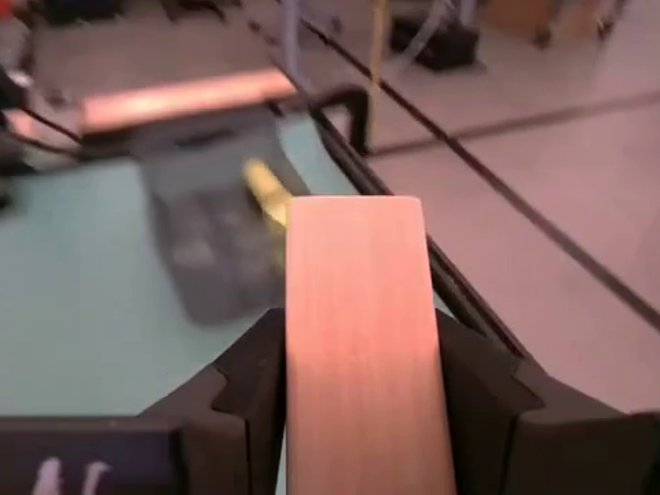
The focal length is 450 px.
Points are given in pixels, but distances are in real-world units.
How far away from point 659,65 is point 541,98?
3.108 feet

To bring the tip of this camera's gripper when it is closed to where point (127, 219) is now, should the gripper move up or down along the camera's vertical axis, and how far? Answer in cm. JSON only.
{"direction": "up", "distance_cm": 4.6}

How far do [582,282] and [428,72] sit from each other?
1.561m

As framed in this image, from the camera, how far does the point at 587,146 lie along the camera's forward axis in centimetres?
206.5

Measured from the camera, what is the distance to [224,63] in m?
2.531

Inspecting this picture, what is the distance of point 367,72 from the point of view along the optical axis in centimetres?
251.2

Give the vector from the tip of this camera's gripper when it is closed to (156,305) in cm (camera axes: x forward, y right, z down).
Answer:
(24.0, -14.4, 2.8)

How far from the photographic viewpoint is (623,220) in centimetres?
171.2

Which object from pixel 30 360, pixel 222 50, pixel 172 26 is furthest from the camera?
pixel 172 26

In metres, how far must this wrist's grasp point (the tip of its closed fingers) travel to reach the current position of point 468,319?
0.257

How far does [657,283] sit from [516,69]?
5.235 feet

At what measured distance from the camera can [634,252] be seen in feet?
5.245

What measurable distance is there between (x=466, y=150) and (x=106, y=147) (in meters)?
1.764

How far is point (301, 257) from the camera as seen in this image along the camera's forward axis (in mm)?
92

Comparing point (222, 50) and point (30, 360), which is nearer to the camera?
point (30, 360)

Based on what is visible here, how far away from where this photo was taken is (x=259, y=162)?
0.448m

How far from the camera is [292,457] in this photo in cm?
7.7

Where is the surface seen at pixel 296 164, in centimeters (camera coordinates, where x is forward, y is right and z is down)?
(47.1, -3.7, -8.8)

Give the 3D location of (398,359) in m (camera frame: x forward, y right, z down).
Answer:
(0.086, 0.013, 0.021)

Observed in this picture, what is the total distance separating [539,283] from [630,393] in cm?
38.8

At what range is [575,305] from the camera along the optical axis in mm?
1416

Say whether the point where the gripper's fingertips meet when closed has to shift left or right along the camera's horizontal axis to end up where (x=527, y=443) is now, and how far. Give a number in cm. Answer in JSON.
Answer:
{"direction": "right", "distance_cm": 2.2}

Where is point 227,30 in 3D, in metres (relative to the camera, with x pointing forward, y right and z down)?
(2.887, -0.680, -1.430)

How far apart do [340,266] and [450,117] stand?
2.273 meters

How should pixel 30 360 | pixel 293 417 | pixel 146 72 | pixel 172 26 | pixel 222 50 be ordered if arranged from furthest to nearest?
pixel 172 26
pixel 222 50
pixel 146 72
pixel 30 360
pixel 293 417

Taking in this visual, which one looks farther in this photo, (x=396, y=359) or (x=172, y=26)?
(x=172, y=26)

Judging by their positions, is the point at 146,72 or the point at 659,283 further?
the point at 146,72
